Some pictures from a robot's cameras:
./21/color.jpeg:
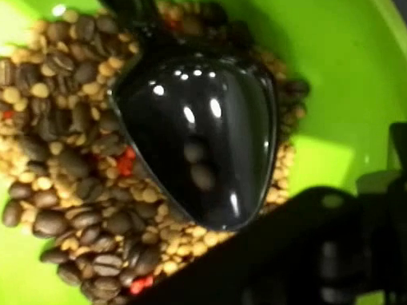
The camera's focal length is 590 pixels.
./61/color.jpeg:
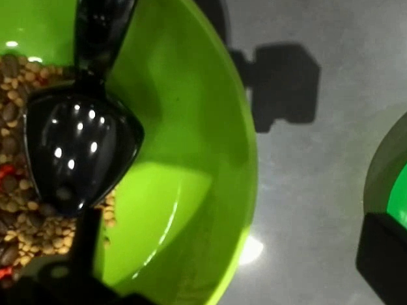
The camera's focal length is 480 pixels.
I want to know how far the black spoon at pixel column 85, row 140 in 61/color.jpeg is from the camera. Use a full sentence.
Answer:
The depth of the black spoon at pixel column 85, row 140 in 61/color.jpeg is 197 millimeters.
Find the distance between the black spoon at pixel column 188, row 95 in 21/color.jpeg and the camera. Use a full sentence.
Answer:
The camera sees the black spoon at pixel column 188, row 95 in 21/color.jpeg at a depth of 174 millimeters.
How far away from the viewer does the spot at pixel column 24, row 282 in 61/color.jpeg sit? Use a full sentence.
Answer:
The estimated depth of the spot at pixel column 24, row 282 in 61/color.jpeg from the camera is 112 millimeters.
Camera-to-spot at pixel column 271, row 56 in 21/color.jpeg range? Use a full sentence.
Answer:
The z-distance from the camera to the spot at pixel column 271, row 56 in 21/color.jpeg is 208 millimeters.
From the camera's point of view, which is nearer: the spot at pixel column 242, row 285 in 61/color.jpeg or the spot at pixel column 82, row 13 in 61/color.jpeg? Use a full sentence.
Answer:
Between the spot at pixel column 242, row 285 in 61/color.jpeg and the spot at pixel column 82, row 13 in 61/color.jpeg, the one more in the foreground is the spot at pixel column 82, row 13 in 61/color.jpeg.
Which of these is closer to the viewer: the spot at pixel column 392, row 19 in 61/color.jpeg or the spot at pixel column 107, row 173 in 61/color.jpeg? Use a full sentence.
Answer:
Of the spot at pixel column 392, row 19 in 61/color.jpeg and the spot at pixel column 107, row 173 in 61/color.jpeg, nearest the camera position is the spot at pixel column 107, row 173 in 61/color.jpeg.
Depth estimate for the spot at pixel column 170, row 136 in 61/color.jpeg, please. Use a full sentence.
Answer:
The camera is separated from the spot at pixel column 170, row 136 in 61/color.jpeg by 234 millimeters.
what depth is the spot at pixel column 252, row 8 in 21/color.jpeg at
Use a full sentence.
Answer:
The z-distance from the camera to the spot at pixel column 252, row 8 in 21/color.jpeg is 198 millimeters.
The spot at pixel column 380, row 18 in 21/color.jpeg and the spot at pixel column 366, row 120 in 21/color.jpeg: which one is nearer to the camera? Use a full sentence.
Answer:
The nearer to the camera, of the spot at pixel column 380, row 18 in 21/color.jpeg and the spot at pixel column 366, row 120 in 21/color.jpeg, is the spot at pixel column 380, row 18 in 21/color.jpeg.
